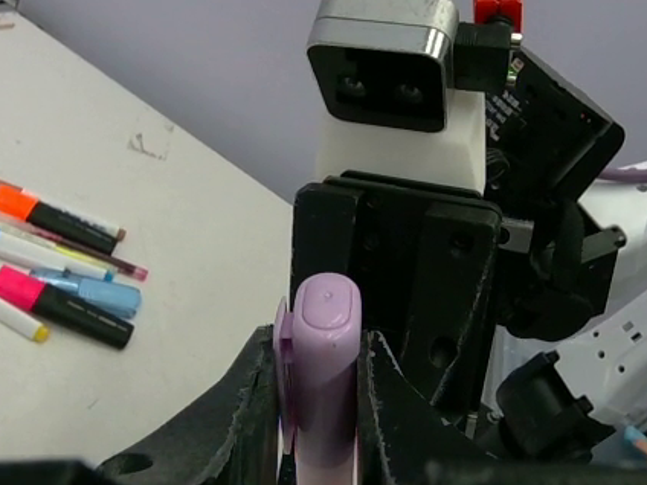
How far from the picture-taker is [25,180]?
0.56 metres

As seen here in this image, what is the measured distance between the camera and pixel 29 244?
1.599 ft

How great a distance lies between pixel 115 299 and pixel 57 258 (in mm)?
57

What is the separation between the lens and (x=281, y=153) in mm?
805

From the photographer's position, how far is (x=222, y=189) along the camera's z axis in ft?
2.33

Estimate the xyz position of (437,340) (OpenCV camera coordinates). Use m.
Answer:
(0.034, 0.029, 0.176)

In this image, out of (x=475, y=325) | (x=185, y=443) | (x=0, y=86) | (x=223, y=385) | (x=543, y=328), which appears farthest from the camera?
(x=0, y=86)

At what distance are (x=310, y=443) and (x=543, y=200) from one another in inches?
6.55

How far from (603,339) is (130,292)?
1.253ft

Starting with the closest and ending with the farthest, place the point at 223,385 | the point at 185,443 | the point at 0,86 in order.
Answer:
the point at 185,443, the point at 223,385, the point at 0,86

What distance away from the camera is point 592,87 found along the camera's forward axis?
2.141 ft

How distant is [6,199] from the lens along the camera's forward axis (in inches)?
20.05

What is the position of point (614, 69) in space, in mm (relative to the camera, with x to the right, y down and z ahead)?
(325, -194, 640)

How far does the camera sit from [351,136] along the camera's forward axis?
0.20 metres

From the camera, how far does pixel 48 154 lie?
600 mm

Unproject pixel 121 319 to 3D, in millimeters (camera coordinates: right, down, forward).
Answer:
(-158, 60, 477)

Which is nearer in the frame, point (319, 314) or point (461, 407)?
point (319, 314)

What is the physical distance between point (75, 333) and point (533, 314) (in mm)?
341

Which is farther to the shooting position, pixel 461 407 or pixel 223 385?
pixel 461 407

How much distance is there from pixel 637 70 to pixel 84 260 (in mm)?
597

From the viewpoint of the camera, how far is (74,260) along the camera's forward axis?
19.59 inches

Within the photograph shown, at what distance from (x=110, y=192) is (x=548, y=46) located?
1.630ft

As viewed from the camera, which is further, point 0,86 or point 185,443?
point 0,86
